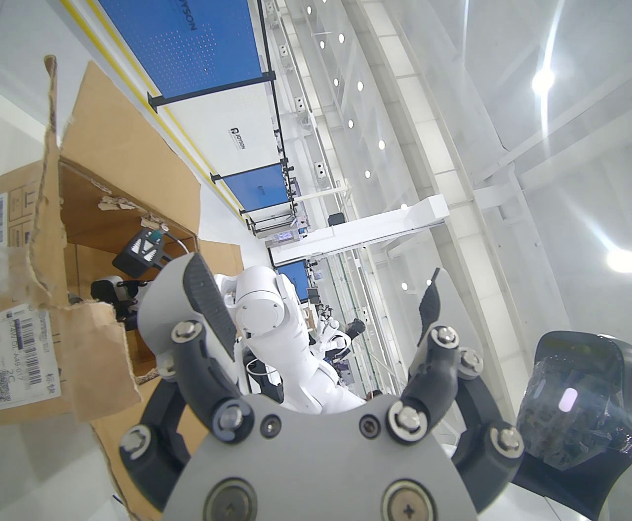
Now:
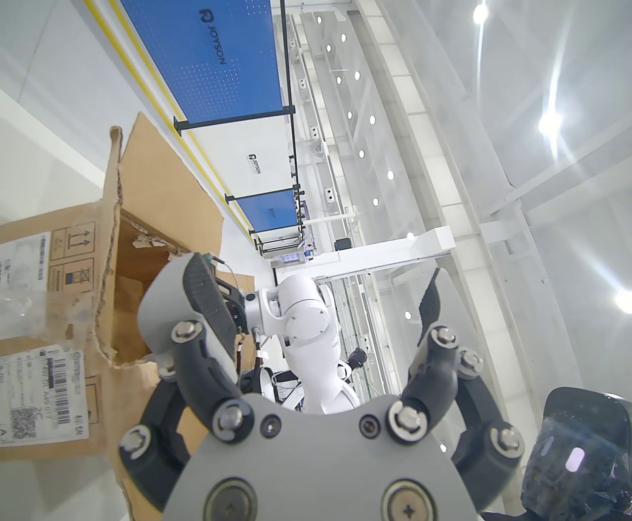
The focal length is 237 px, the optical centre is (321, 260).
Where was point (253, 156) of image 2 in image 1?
[235, 129]
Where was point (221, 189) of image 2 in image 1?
[206, 168]
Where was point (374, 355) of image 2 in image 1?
[373, 327]
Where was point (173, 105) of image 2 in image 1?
[145, 80]
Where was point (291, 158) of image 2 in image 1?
[276, 132]
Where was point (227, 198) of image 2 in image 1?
[213, 177]
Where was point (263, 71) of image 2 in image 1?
[238, 35]
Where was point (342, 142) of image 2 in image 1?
[330, 112]
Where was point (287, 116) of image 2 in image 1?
[268, 84]
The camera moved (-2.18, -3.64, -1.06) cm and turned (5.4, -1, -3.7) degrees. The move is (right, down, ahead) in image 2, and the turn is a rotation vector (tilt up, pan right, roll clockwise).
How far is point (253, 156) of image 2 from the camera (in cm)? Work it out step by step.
Same point in image 1: (235, 129)
Lens distortion: small
With the camera's turn undone = (235, 129) rotated by (-5.4, 1, 3.7) degrees = (251, 153)
Shift in y = 153 - 156 = -3 px, too small to triangulate
Depth ≈ 278.8 cm
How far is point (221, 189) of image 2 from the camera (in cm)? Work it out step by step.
Same point in image 1: (206, 168)
Lens distortion: small
With the camera's turn undone = (206, 168) rotated by (-5.4, 1, 3.7) degrees = (220, 187)
Shift in y = 187 - 189 = -2 px, too small to triangulate
Depth ≈ 323.2 cm
